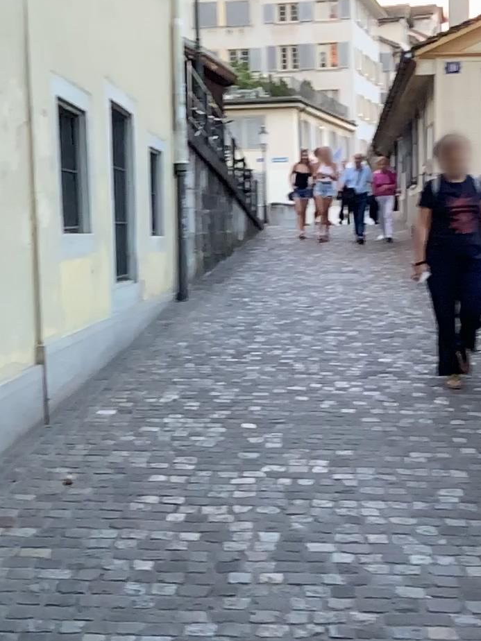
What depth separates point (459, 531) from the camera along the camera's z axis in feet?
13.7

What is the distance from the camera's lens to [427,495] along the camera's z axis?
4623 millimetres

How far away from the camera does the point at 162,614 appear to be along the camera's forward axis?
340 cm

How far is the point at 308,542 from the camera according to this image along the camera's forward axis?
405 cm

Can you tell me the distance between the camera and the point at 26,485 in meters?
4.67
